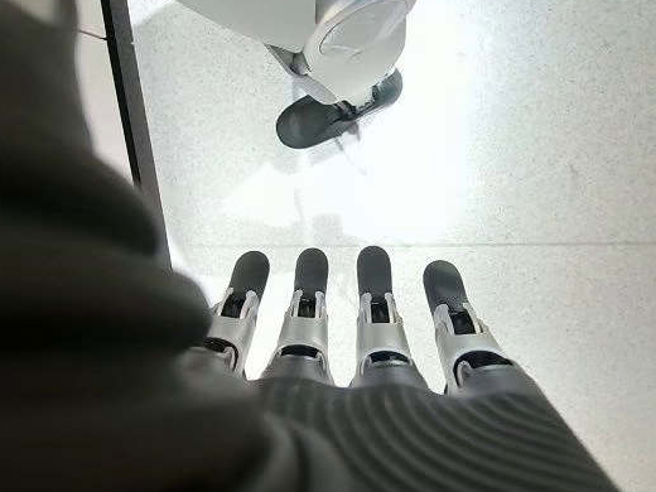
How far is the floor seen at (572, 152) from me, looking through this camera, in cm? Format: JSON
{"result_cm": 52.6}
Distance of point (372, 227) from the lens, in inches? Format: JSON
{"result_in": 23.0}
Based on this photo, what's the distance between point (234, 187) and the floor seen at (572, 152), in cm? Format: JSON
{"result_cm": 47.4}
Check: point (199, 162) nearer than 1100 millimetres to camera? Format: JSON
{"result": true}
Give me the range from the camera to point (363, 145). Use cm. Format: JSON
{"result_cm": 55.1}
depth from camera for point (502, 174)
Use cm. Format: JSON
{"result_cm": 54.7}
